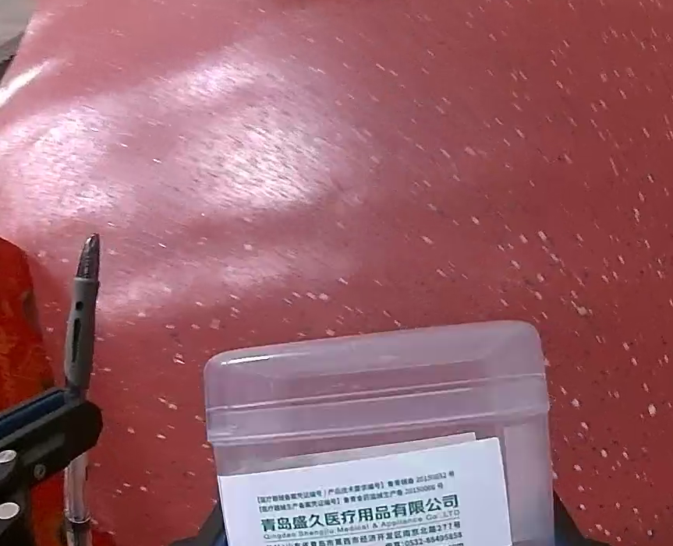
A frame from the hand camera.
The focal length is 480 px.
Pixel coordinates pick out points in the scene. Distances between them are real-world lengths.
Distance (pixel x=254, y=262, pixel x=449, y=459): 0.24 m
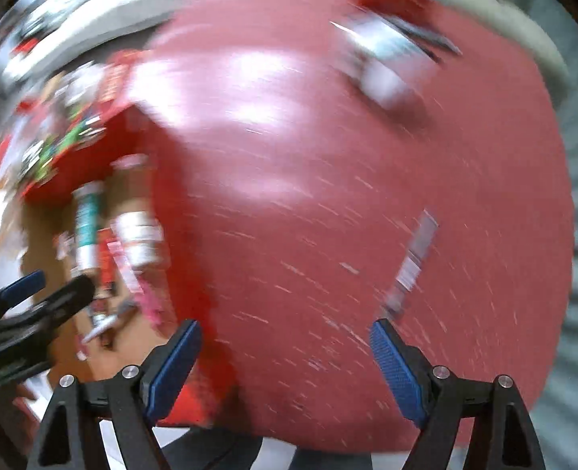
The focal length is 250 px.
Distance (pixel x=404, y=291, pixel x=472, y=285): 0.09 m
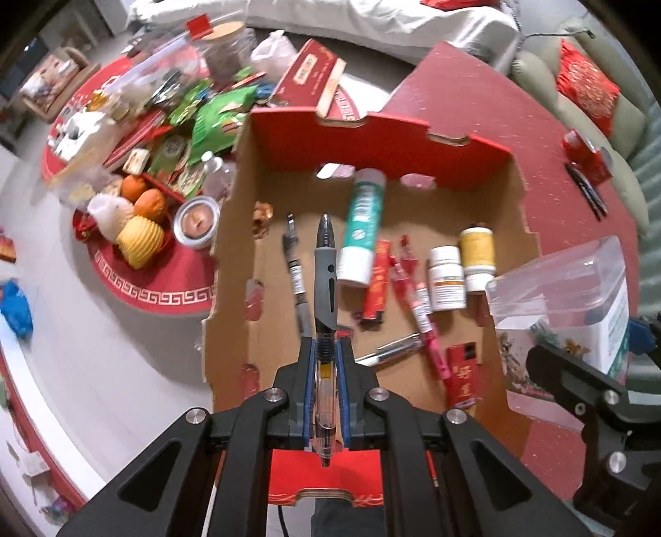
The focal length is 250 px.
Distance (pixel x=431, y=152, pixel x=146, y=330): 1.02 m
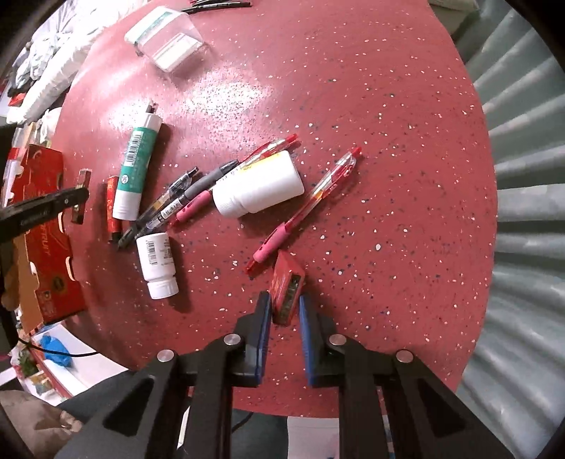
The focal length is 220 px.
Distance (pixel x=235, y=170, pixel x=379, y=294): 0.18 m
